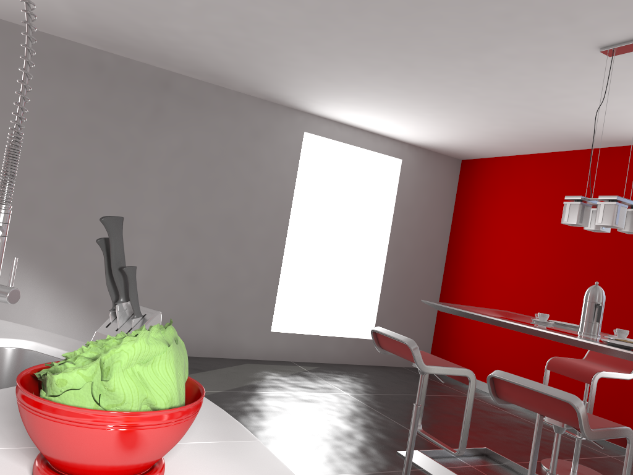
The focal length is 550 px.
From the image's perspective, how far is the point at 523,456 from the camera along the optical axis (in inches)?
153

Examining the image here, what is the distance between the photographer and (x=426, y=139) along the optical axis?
6017mm

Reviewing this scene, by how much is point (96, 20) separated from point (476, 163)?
4.40 metres

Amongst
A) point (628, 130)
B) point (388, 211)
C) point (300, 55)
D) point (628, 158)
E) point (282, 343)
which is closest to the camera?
point (300, 55)

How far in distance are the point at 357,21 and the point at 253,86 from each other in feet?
6.38

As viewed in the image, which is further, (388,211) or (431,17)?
(388,211)

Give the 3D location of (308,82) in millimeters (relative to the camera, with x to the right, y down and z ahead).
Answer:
(-66, -1318, 4665)

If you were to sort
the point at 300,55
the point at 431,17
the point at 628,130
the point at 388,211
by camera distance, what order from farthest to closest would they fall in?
the point at 388,211
the point at 628,130
the point at 300,55
the point at 431,17

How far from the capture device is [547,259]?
550 centimetres

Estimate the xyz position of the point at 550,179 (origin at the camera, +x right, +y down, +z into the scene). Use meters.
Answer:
(2.40, -0.59, 5.62)

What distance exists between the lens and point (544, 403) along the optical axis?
203cm

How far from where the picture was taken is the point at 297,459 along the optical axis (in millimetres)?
3151

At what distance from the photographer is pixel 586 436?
1.92m

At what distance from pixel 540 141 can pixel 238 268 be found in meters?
3.19

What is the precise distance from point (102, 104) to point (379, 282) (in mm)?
3470

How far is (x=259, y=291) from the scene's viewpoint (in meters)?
5.57

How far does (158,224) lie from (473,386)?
3.30 m

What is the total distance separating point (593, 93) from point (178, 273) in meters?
3.74

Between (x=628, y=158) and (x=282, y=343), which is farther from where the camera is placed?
(x=282, y=343)

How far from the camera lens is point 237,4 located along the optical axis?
10.9 ft

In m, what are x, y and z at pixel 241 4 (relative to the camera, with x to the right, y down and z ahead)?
(-0.46, -1.41, 3.33)

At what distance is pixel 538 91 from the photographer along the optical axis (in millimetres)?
3969
